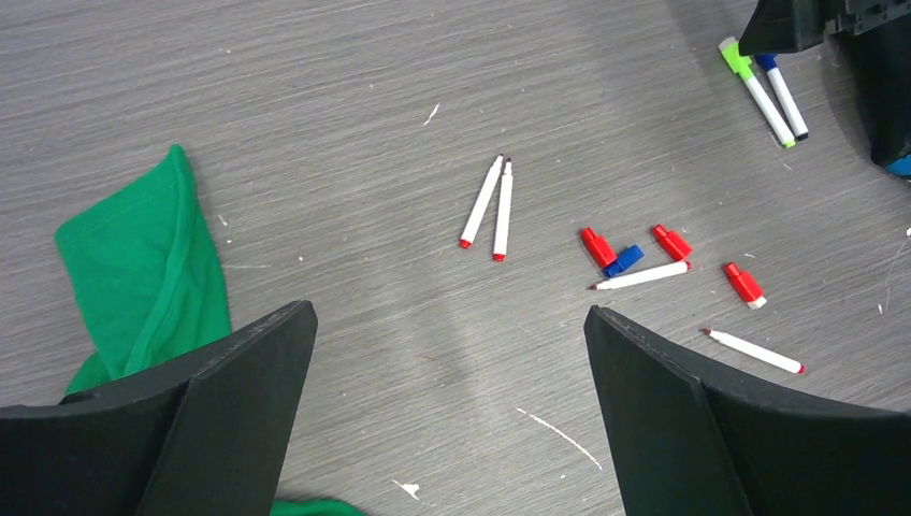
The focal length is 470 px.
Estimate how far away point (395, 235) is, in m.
0.366
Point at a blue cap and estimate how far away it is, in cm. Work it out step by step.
Position in the image: (631, 255)
Opposite edges: (606, 275), (639, 248)
Size in the image = sqrt((639 - 606)^2 + (275 - 248)^2) = 43 px
Real size ≈ 3.5 cm
Depth = focal length * real size / size in the image = 470 * 3.5 / 43 = 38.3 cm
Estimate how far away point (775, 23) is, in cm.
35.5
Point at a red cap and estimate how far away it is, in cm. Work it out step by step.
Position in the image: (675, 246)
Opposite edges: (654, 226), (685, 257)
Size in the image = sqrt((685 - 654)^2 + (257 - 226)^2) = 44 px
Real size ≈ 3.5 cm
Depth = focal length * real size / size in the image = 470 * 3.5 / 44 = 37.4 cm
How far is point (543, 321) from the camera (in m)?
0.365
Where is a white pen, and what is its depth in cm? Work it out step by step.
Position in the image: (485, 194)
Opposite edges: (463, 247), (500, 153)
Size in the image = sqrt((500 - 463)^2 + (247 - 153)^2) = 101 px
Real size ≈ 8.5 cm
Depth = focal length * real size / size in the image = 470 * 8.5 / 101 = 39.6 cm
